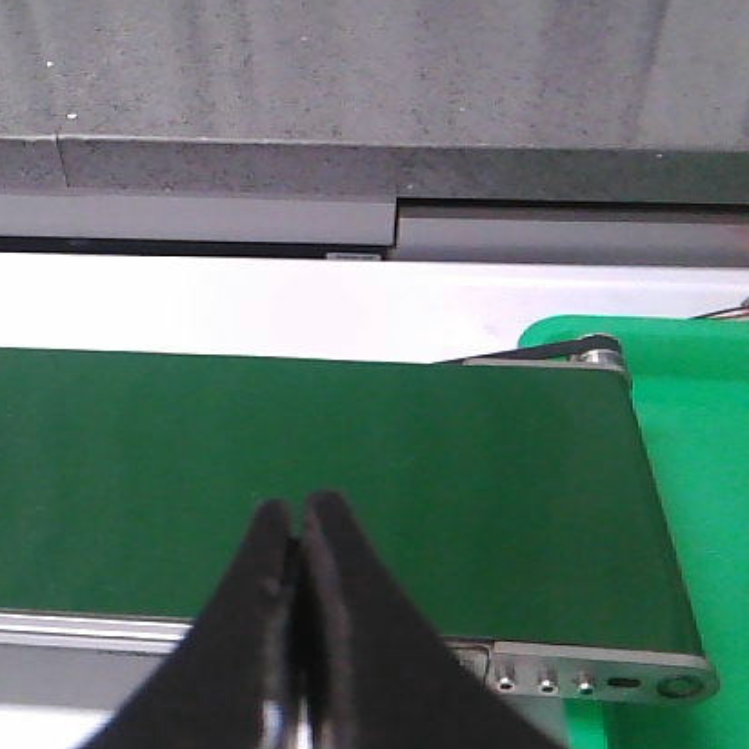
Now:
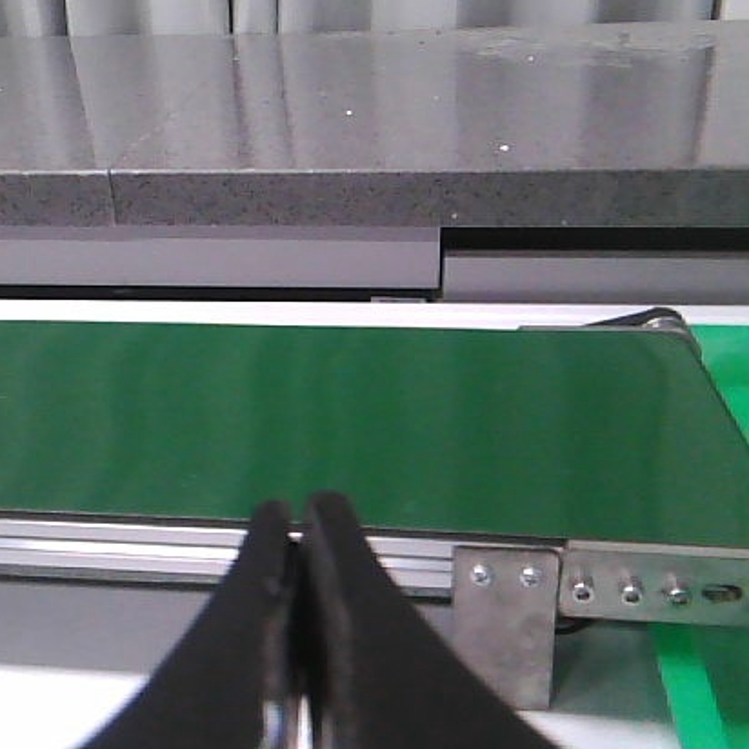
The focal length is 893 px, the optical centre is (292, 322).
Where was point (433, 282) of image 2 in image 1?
[388, 240]
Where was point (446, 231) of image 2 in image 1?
[401, 200]
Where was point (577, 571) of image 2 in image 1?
[502, 668]
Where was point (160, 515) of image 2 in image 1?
[134, 611]
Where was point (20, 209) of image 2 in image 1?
out of view
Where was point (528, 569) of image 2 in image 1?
hidden
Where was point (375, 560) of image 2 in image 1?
on the gripper
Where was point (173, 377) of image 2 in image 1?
[138, 426]
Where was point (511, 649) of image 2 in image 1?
hidden
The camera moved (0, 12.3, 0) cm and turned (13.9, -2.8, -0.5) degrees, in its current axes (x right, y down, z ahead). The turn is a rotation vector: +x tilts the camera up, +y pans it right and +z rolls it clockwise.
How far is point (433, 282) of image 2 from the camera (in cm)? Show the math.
Match in image 1: (388, 240)
Lens distortion: small
Without the rotation = (388, 240) rotated by (-13.9, 2.8, 0.5) degrees = (433, 459)
Disparity in y = 459 - 282 = 177 px
Pixels from centre = 459 - 322 = 137 px
Depth = (focal length × move down - pixels from centre × move ahead) / disparity = (893 × 12.3 - 137 × 0) / 177 = (10983.9 - 0) / 177 = 10983.9 / 177 = 62.1 cm
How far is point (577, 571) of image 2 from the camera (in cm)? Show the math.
Match in image 1: (502, 668)
Lens distortion: small
Without the rotation = (502, 668) rotated by (-13.9, 2.8, 0.5) degrees = (578, 959)
Disparity in y = 959 - 571 = 388 px
Pixels from centre = 959 - 322 = 637 px
Depth = (focal length × move down - pixels from centre × move ahead) / disparity = (893 × 12.3 - 637 × 0) / 388 = (10983.9 - 0) / 388 = 10983.9 / 388 = 28.3 cm
